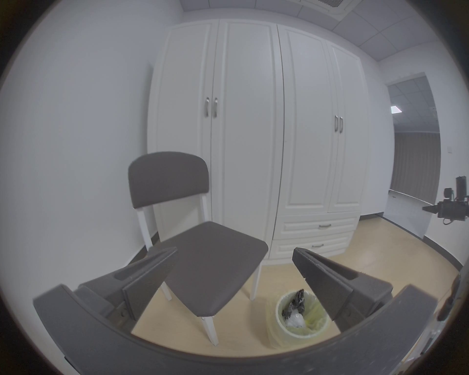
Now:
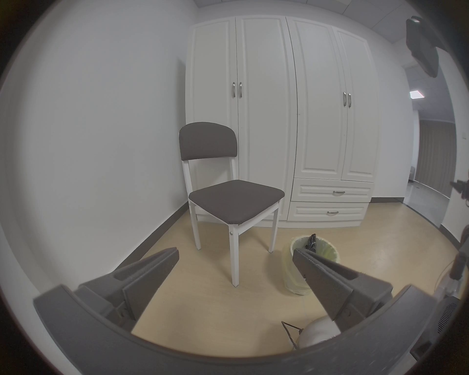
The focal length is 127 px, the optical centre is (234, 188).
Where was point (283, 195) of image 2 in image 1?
[266, 250]
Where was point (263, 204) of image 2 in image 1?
[242, 276]
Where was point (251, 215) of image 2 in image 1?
[227, 299]
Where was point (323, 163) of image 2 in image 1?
[309, 197]
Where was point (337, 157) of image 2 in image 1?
[325, 190]
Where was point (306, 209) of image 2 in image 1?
[290, 246]
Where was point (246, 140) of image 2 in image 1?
[220, 172]
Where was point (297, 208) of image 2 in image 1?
[279, 246]
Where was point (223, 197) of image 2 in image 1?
[190, 262]
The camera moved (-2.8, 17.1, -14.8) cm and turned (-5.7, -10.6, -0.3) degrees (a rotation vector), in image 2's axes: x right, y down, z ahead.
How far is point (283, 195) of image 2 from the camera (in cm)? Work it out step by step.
In image 1: (266, 250)
Lens distortion: too large to triangulate
Depth by eye ≈ 61.4 cm
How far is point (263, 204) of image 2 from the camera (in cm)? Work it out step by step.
In image 1: (242, 276)
Lens distortion: too large to triangulate
Depth by eye ≈ 50.1 cm
